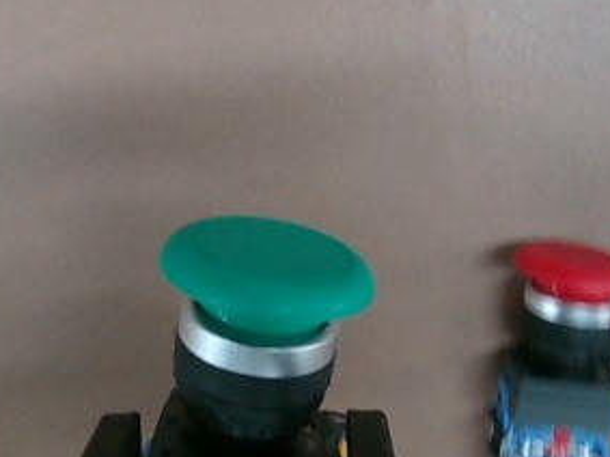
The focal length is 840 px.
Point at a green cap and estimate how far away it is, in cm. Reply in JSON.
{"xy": [274, 279], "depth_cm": 14.8}
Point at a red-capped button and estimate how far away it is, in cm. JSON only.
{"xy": [576, 272], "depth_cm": 25.3}
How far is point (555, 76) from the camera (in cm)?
27.0
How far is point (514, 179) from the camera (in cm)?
27.5
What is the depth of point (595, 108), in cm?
27.0
